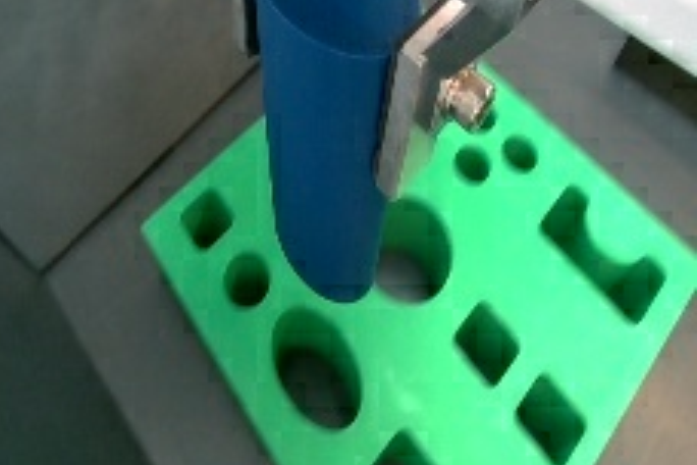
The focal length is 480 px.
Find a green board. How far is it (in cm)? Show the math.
Location: (548, 298)
Endpoints: (276, 458), (581, 153)
Size in the image = sqrt((581 - 276)^2 + (458 - 153)^2) = 431 px
Physical size: about 22.9 cm
Depth = focal length * physical size / size in the image = 480 * 22.9 / 431 = 25.5 cm
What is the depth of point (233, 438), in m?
0.280
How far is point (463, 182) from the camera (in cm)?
29.2
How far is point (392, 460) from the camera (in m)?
0.272
